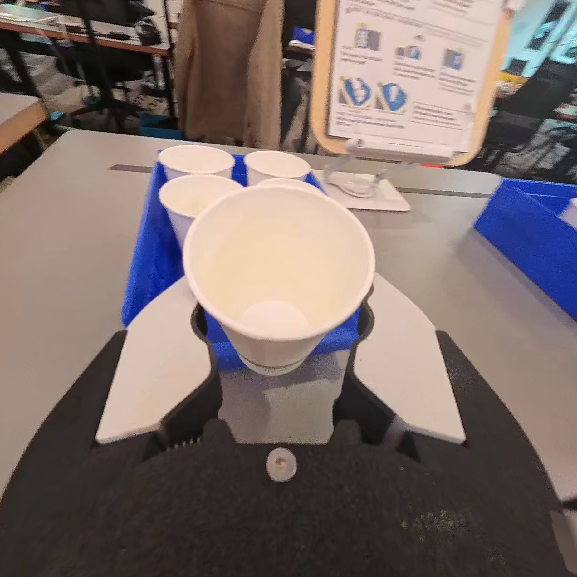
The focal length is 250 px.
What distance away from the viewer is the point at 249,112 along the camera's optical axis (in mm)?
1349

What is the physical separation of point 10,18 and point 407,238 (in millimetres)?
2640

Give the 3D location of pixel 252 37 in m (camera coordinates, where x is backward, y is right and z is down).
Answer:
(-1.235, -0.179, -1.225)

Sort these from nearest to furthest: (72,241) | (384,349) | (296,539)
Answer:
(296,539) < (384,349) < (72,241)

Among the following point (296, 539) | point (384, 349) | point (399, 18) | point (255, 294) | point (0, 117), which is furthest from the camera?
point (0, 117)

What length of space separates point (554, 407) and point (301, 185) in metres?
0.399

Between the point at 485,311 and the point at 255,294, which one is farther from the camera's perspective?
the point at 485,311

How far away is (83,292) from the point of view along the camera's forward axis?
0.291 metres

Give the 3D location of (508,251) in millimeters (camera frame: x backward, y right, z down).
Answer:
(-498, 429, -73)

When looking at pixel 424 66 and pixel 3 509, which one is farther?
pixel 424 66

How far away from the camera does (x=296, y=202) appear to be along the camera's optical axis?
0.461 feet

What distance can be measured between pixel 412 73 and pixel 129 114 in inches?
107.91

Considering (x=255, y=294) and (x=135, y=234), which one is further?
(x=135, y=234)

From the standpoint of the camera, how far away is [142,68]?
72.85 inches

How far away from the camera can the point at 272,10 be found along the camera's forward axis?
1.169 m

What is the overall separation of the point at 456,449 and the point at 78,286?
0.376m

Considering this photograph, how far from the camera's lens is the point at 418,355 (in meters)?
0.078

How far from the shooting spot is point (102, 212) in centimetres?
39.1

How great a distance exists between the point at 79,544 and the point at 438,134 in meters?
0.594

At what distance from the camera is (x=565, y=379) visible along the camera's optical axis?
1.070ft

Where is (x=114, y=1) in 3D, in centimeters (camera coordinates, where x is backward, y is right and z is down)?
(-193.6, -134.7, -220.9)

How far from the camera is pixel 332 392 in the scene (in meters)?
0.264

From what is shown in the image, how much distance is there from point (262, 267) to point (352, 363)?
0.325 feet
